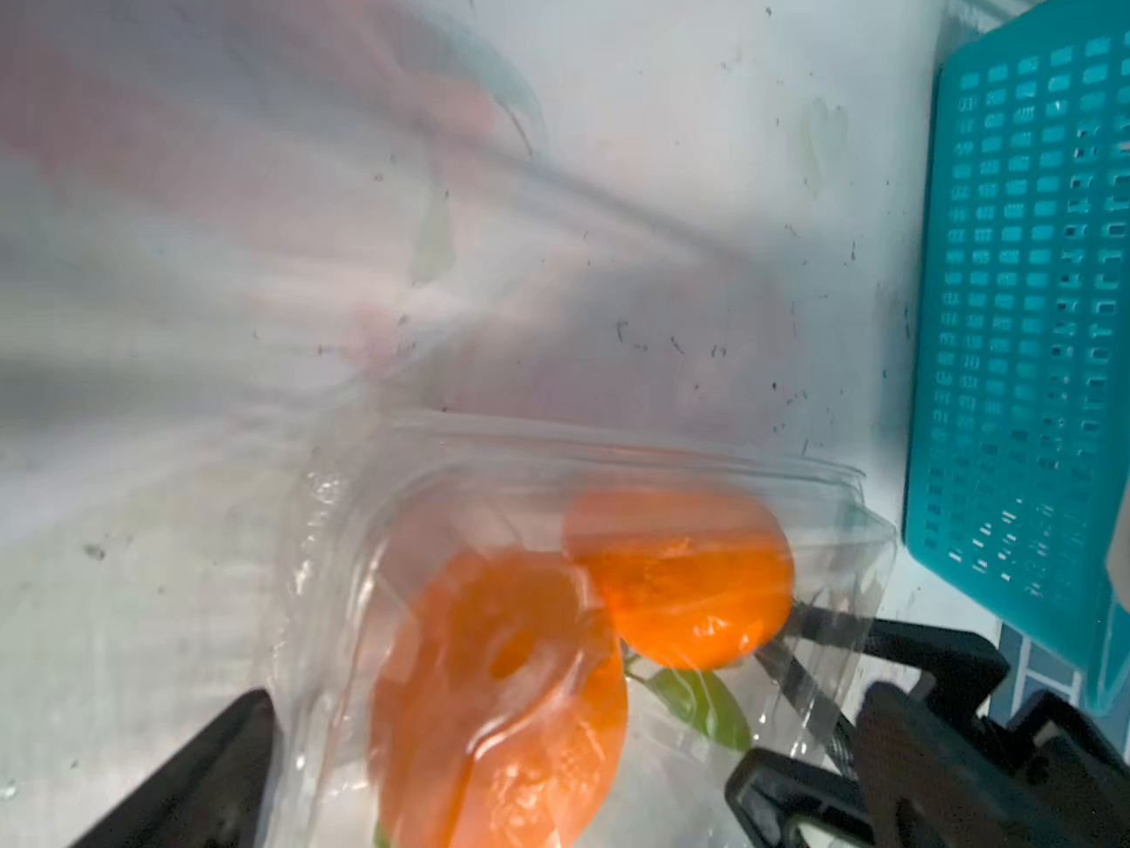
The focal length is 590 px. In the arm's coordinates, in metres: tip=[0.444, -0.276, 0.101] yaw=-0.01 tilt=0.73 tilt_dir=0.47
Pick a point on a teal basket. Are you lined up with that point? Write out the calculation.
Teal basket: at (1098, 115)
Spot straight below the gripper: (373, 515)
Error right in the image ≈ 0.306 m
Error up in the image ≈ 0.123 m
Image right, in the arm's axes = (cos(yaw), sin(yaw)) = (cos(-0.01), sin(-0.01)) = (1.000, -0.010)
Image up, in the arm's axes = (-sin(yaw), cos(yaw)) = (0.010, 1.000)
Move = error right * image right + error up * image up = 0.306 * (1.000, -0.010) + 0.123 * (0.010, 1.000) = (0.307, 0.120) m
Target = tip + move = (0.444, -0.276) + (0.307, 0.120) = (0.751, -0.156) m
Distance to move = sqrt(0.307^2 + 0.120^2) = 0.330 m
Lined up (within 0.02 m)? 0.330 >= 0.02, so no
